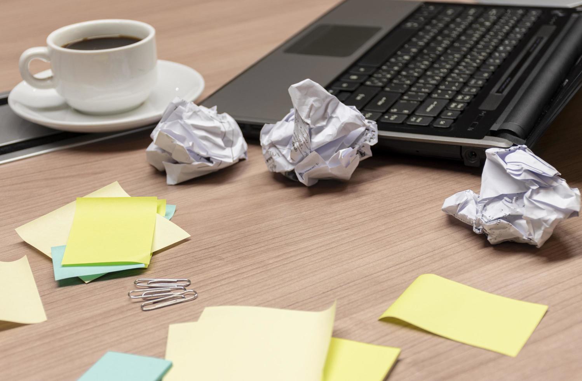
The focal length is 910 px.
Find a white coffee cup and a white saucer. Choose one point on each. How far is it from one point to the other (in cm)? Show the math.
White coffee cup: at (98, 67), depth ≈ 64.8 cm
White saucer: at (85, 122), depth ≈ 66.5 cm
Difference in the image plane ≈ 4.0 cm
Depth difference = 66.5 - 64.8 = 1.7 cm
Straight-line distance = √(difference in the image plane² + depth difference²) = √(4.0² + 1.7²) = 4.3 cm
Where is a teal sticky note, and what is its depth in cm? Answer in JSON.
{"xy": [83, 269], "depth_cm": 52.6}
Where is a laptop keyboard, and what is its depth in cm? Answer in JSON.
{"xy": [432, 63], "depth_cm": 69.2}
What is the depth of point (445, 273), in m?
0.512
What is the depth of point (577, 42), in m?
0.699
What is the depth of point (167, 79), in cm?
74.9
